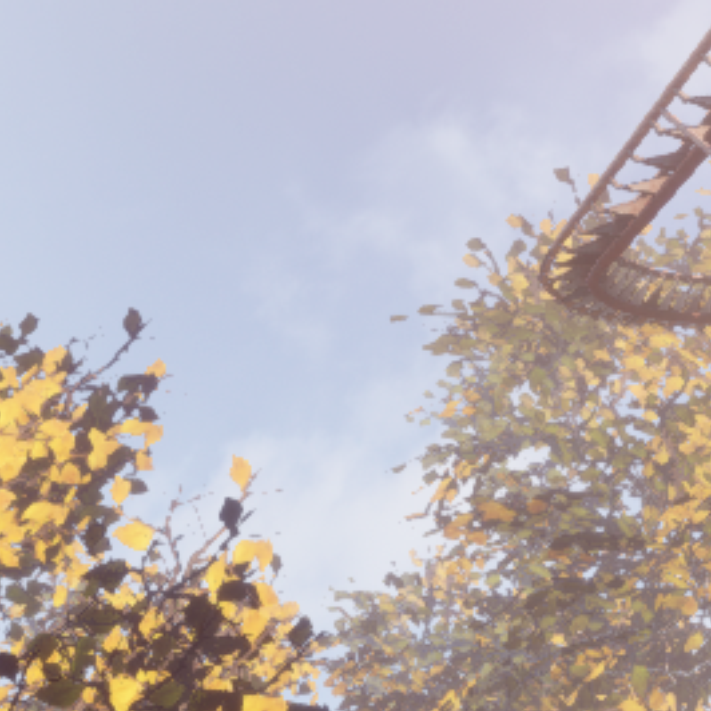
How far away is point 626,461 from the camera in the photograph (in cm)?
3730

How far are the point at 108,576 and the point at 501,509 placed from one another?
62.0 feet

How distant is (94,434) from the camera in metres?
32.4

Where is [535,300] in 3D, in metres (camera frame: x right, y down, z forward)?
(10.88, -3.18, 48.81)

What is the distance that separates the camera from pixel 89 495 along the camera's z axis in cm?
3276

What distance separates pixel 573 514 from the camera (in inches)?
1457

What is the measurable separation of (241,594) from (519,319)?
94.0 ft

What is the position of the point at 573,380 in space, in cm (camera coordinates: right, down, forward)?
(1272, 149, 4733)

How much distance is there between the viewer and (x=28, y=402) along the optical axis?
27096mm

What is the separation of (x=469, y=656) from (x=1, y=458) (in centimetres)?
3628

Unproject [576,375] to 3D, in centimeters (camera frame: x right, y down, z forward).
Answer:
(1285, 118, 4719)

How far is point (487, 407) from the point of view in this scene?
156 feet

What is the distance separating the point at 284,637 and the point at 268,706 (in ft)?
93.9

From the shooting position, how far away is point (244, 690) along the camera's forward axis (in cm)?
2415

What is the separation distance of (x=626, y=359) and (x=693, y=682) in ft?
78.5

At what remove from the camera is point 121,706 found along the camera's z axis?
2385 cm

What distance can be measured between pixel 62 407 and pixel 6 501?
7446 mm

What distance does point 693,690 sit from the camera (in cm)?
4980
